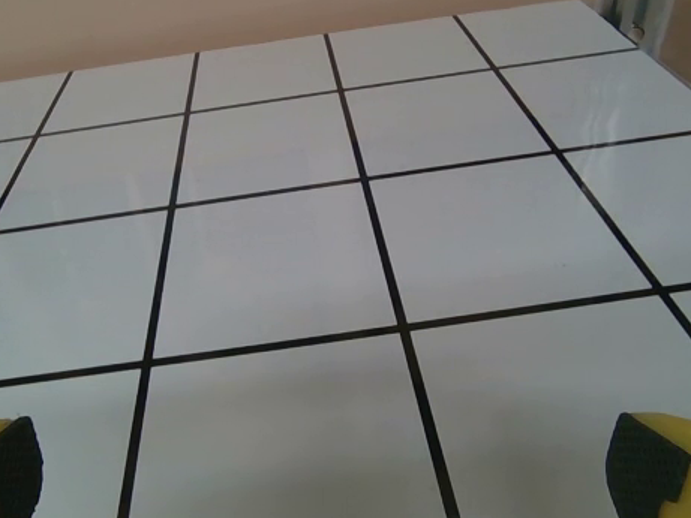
For this image, determine the depth of the point at (179, 247). (Unit: inches) Tell me briefly. Approximately 10.9 inches.
For this image, determine the depth of the point at (481, 238). (Unit: inches) Tell me briefly. Approximately 10.4 inches.
For this image, determine the depth of the point at (369, 186). (Unit: inches) Tell me briefly. Approximately 11.8 inches.
For this image, determine the depth of the point at (156, 110). (Unit: inches) Tell me briefly. Approximately 14.9 inches.
For this image, determine the depth of the point at (135, 202). (Unit: inches) Tell me briefly. Approximately 12.1 inches.
For this image, determine the depth of the point at (308, 240). (Unit: inches) Tell me briefly. Approximately 10.8 inches.
What is the depth value of the point at (505, 171), in inches? Tell me briefly. 11.8 inches or so.
